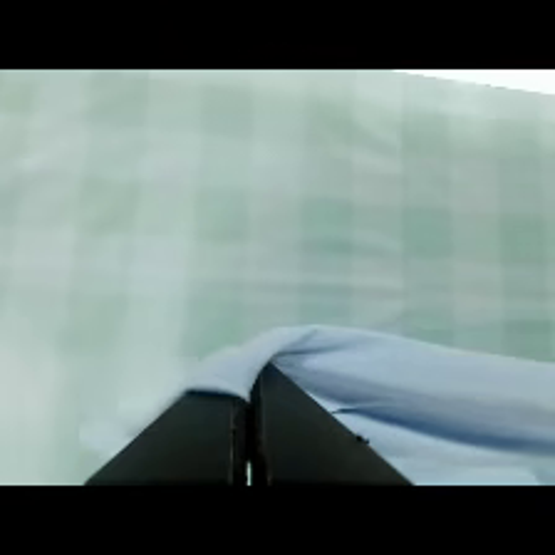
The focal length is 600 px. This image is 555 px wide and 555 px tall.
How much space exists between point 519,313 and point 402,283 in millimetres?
92

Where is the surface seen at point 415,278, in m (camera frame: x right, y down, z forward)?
(0.114, -0.006, 0.436)

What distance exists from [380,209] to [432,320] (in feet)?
0.298

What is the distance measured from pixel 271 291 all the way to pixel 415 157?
0.513 feet

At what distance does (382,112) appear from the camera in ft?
1.501

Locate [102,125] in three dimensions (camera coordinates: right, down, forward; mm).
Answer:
(-111, -115, 422)

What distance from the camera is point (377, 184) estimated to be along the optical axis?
1.471 ft

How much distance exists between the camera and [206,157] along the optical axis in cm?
43.0

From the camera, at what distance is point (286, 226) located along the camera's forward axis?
1.411 ft

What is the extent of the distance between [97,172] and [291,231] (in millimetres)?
142

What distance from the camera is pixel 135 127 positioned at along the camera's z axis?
0.426 meters

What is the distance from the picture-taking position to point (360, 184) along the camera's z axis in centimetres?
44.6

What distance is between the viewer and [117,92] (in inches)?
16.87

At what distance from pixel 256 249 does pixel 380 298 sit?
96 mm

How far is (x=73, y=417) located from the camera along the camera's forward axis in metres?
0.377

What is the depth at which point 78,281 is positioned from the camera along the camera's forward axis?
0.400 metres

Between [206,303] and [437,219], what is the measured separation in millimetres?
187

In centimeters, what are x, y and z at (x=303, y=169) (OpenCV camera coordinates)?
(3.3, -8.7, 44.0)
